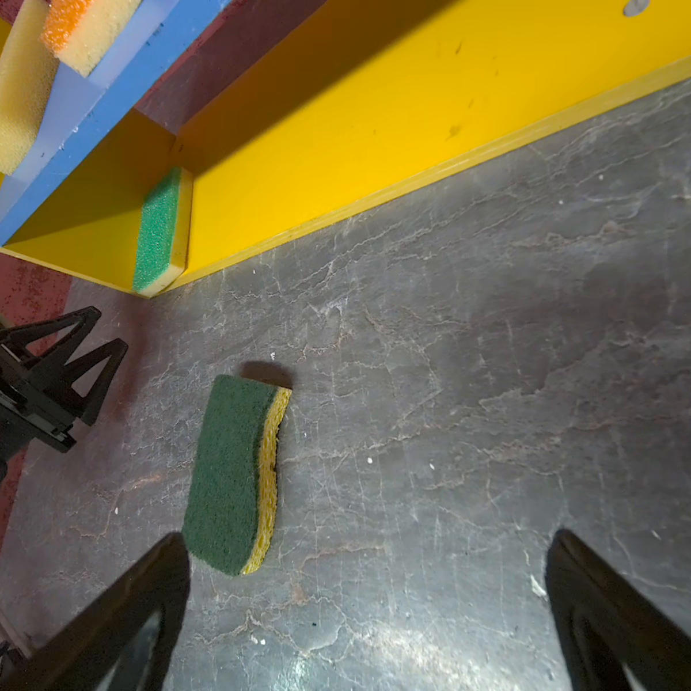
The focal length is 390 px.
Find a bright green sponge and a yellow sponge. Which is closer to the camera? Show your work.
Bright green sponge: at (167, 207), depth ≈ 39.6 cm
Yellow sponge: at (82, 30), depth ≈ 19.1 cm
Compare the depths: 19.1 < 39.6
Closer: yellow sponge
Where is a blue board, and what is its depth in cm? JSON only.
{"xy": [90, 104], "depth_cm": 19.9}
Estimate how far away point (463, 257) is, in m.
0.212
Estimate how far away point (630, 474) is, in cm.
14.8
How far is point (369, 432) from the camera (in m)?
0.224
